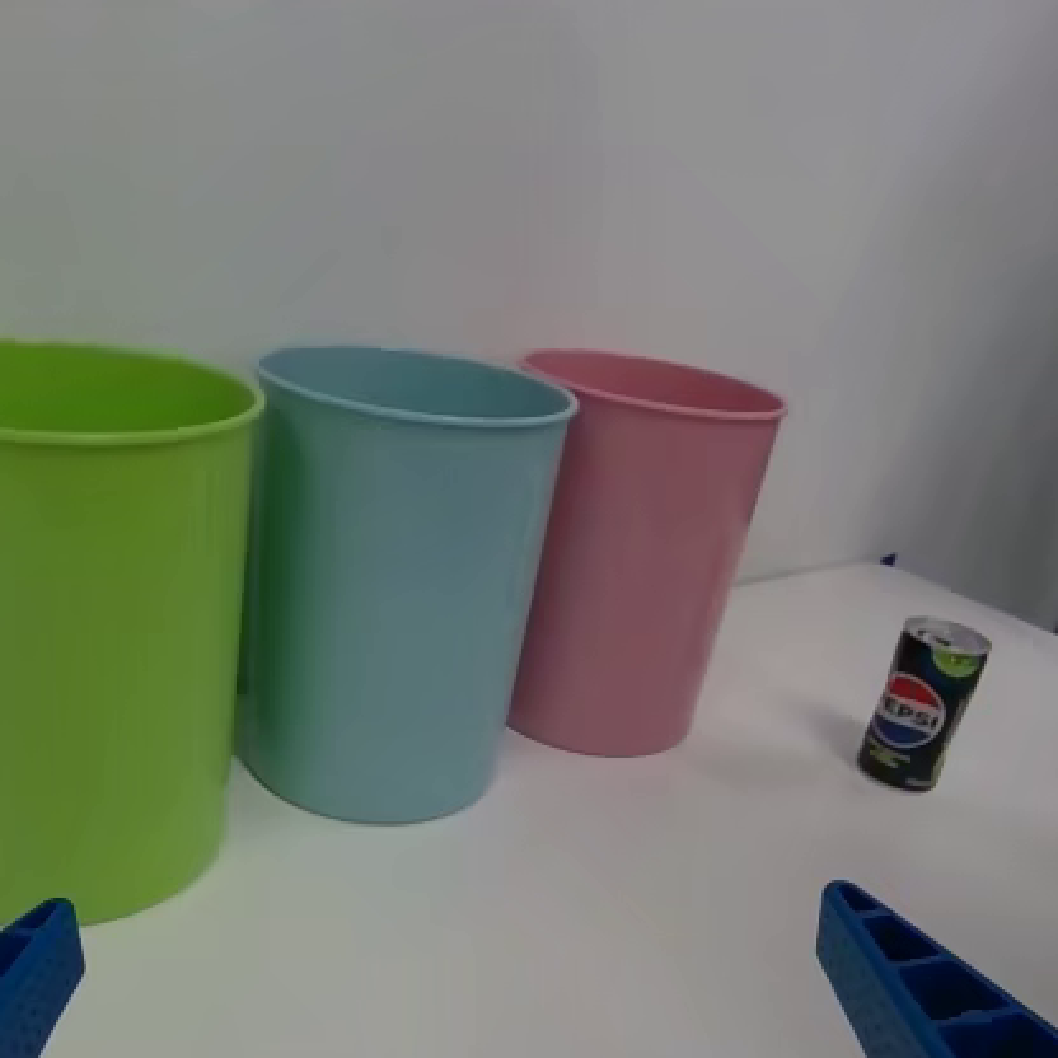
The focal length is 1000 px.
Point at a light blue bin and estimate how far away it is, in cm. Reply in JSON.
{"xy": [395, 573], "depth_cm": 46.4}
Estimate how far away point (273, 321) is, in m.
0.560
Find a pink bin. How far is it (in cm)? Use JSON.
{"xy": [642, 548], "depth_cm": 56.7}
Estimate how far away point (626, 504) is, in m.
0.557
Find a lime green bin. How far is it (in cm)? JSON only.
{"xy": [39, 611], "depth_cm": 36.6}
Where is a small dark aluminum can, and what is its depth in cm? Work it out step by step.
Position in the image: (924, 705)
Opposite edges: (891, 787), (953, 620)
Span in pixels = sqrt((953 - 891)**2 + (787 - 620)**2) = 178 px
True span ~ 11.4 cm
Distance from the camera = focal length * true span / span in pixels = 1000 * 11.4 / 178 = 64.0 cm
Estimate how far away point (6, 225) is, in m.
0.463
